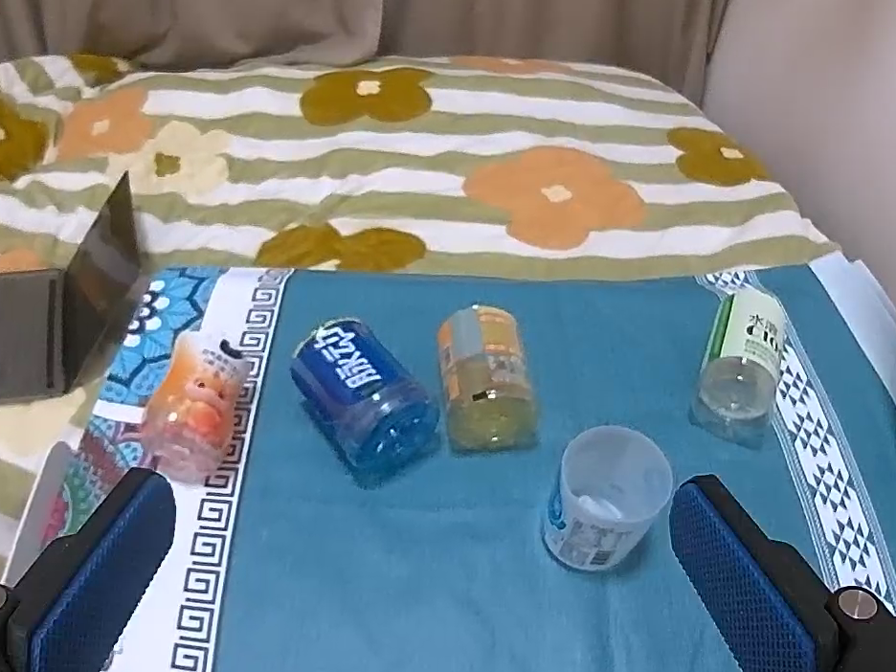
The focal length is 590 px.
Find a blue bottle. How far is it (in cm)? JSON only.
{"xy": [368, 395], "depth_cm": 34.4}
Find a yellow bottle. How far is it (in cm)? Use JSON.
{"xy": [488, 381], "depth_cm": 35.7}
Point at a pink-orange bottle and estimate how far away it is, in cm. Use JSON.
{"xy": [196, 404], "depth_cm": 33.8}
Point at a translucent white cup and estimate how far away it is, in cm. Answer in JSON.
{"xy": [601, 510], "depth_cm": 27.7}
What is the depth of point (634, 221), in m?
0.883
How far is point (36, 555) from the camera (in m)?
0.288
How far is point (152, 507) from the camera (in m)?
0.099
